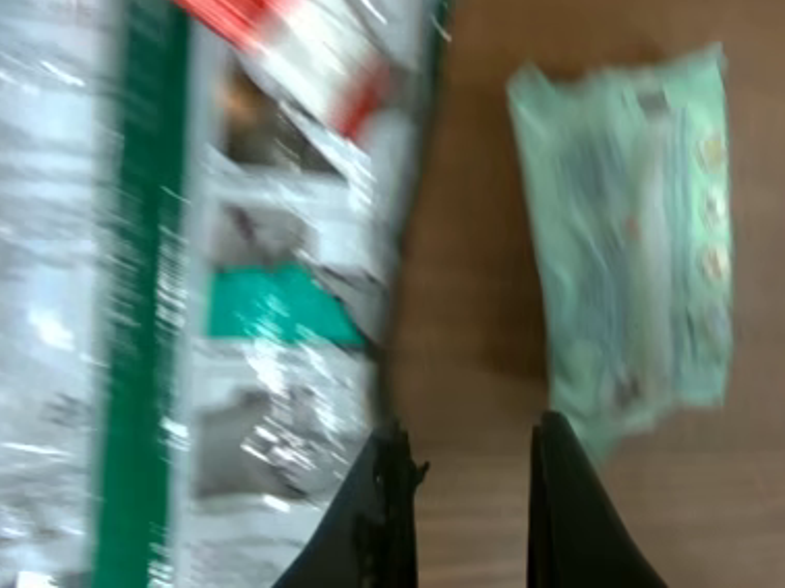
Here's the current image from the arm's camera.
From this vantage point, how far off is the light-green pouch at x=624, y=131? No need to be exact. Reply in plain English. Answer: The depth of the light-green pouch at x=624, y=131 is 20 cm.
